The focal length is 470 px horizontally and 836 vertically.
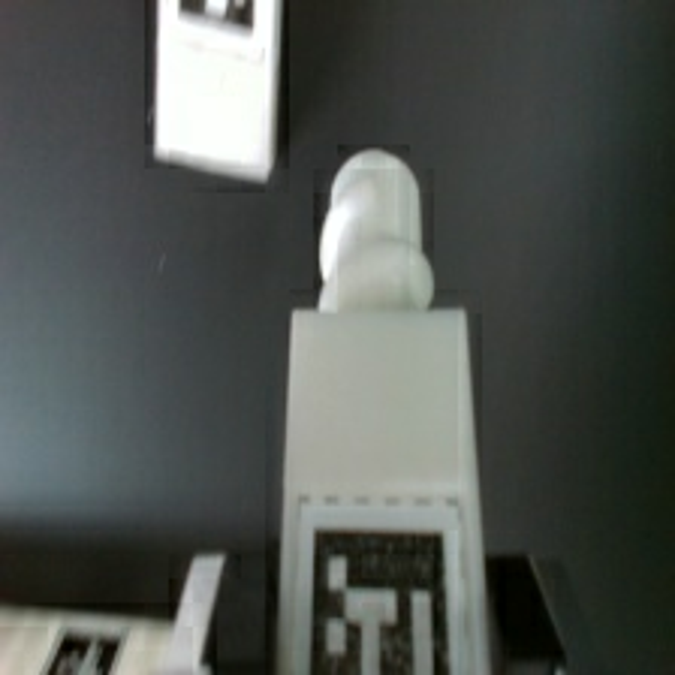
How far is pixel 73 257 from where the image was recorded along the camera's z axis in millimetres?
162

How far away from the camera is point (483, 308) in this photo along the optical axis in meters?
0.18

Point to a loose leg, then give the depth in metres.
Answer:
(218, 85), 0.129 metres

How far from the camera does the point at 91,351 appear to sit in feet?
0.55

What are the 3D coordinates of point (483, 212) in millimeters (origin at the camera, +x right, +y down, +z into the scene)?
(51, -24, 171)

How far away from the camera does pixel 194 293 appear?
0.17 metres

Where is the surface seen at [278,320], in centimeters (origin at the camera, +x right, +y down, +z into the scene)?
(-2.3, -0.2, 17.0)

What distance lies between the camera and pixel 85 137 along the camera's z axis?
0.16 m

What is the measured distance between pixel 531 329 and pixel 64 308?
16.7 centimetres

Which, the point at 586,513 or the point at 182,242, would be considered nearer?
the point at 182,242

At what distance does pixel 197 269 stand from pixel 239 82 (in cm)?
5.0

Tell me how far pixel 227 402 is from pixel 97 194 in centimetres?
5.8

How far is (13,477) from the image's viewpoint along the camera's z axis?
17.1cm

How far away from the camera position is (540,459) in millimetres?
187

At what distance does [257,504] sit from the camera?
180 mm

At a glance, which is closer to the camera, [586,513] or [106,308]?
[106,308]
